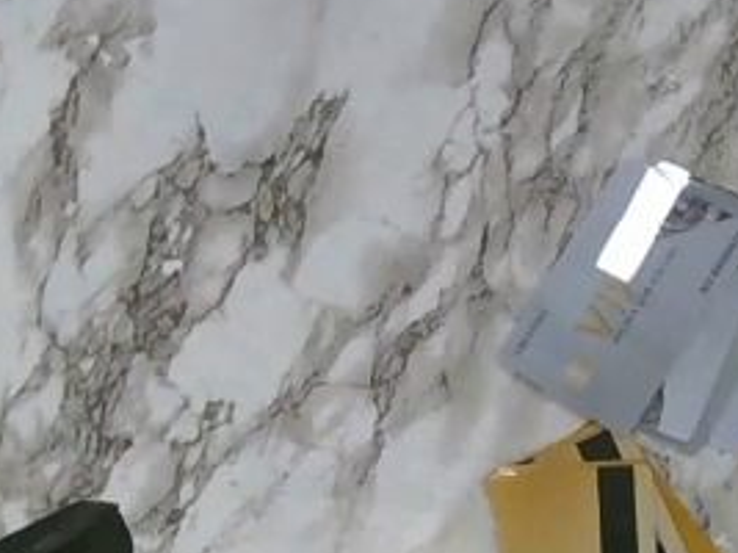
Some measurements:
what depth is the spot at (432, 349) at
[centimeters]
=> about 39.2 cm
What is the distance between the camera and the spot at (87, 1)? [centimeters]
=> about 44.5 cm
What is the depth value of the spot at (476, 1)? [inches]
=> about 16.2 in
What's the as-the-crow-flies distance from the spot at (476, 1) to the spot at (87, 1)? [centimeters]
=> about 15.2 cm
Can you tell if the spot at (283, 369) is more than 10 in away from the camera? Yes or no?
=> yes
